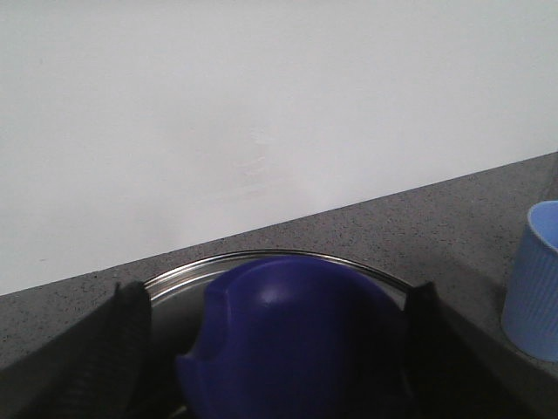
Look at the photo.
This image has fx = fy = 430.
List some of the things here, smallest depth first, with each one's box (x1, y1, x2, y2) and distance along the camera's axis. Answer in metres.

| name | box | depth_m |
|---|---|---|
| metal bowl | [130, 250, 411, 419] | 0.187 |
| light blue cup | [502, 201, 558, 361] | 0.322 |

